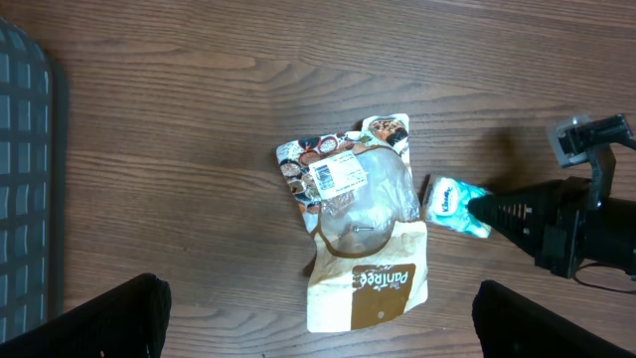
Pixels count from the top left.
Operator: Along the tool's pointing axis, how far past the tip is the small teal packet? Answer in cm.
Robot: 22.2 cm
Operator: Give the straight-line distance between the white label @ (x=339, y=174) and the tool tip. Answer in cm.
Robot: 22.6 cm
Operator: Which side of the fingers is the small teal packet on, and how far over? Answer in cm.
Robot: right 13.6 cm
